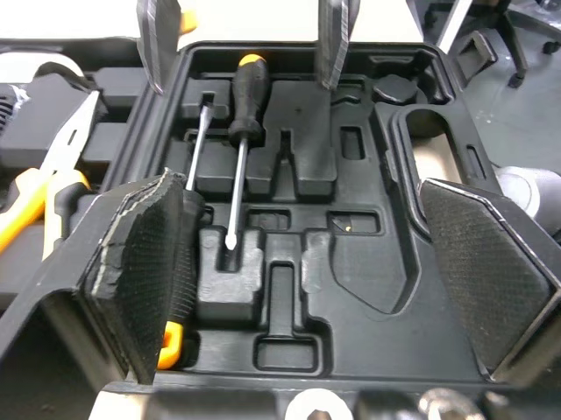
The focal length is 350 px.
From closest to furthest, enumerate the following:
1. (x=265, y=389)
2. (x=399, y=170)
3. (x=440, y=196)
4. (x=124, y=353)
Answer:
(x=124, y=353) < (x=440, y=196) < (x=265, y=389) < (x=399, y=170)

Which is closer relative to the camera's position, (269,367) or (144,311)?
(144,311)

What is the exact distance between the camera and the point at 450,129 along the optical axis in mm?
215

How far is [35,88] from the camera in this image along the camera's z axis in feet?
0.797

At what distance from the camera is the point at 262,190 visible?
7.76 inches

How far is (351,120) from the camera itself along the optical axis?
9.45 inches

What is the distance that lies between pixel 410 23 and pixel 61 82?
324mm

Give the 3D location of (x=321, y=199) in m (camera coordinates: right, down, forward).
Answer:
(0.023, -0.005, 0.198)

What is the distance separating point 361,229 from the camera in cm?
19.5

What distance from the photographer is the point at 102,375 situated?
0.062 metres

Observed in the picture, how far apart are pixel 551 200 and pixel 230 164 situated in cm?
34.7

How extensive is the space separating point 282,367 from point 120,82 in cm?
21.7

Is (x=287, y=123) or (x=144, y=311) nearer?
(x=144, y=311)

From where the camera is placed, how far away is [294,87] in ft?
0.795

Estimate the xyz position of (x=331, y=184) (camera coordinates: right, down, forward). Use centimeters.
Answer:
(2.8, -1.4, 19.4)

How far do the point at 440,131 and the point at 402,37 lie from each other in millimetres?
149

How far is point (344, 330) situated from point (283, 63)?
193 mm

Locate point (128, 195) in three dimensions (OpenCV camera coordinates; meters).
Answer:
(-0.033, -0.003, 0.073)

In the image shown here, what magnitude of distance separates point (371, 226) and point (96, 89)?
213 mm

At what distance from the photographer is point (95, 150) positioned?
0.207 m

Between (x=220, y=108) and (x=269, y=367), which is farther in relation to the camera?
(x=220, y=108)

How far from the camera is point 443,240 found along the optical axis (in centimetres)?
9.0

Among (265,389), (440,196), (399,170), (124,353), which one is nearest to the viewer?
(124,353)
